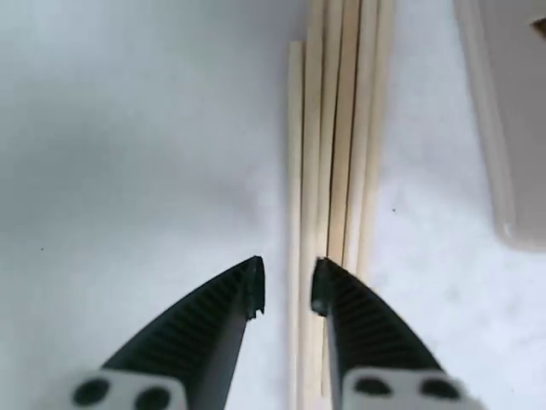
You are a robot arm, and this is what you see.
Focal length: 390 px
**What is the distance between the camera and the spot at pixel (55,317)? Round it.**
0.16 m

**How much is the distance from the spot at pixel (282,197) to the spot at pixel (535,278)? Round it.**
0.12 m

**Is the spot at pixel (175,16) further back in the scene than the spot at pixel (394,251)? Return a boolean.**
false

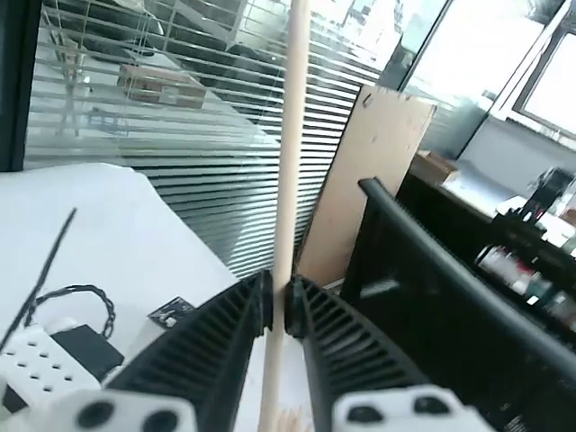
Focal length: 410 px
**What is the distance between the camera and the spot at pixel (72,13)? Round it.**
0.53 m

**How much is the distance from the spot at pixel (247,30) to the spot at pixel (221,228)? Round it.**
0.44 m

**Is the spot at pixel (131,93) further back in the scene than the spot at pixel (221,228)? Return a boolean.**
false

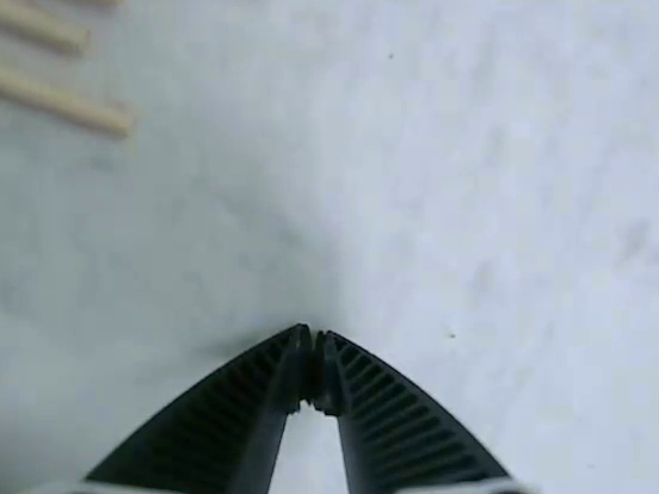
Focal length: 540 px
**What is the distance between the camera and the spot at pixel (529,31)? Round it.**
0.12 m

**How much is the distance from the spot at pixel (252,44) to the spot at pixel (296,139)? Round it.**
0.02 m

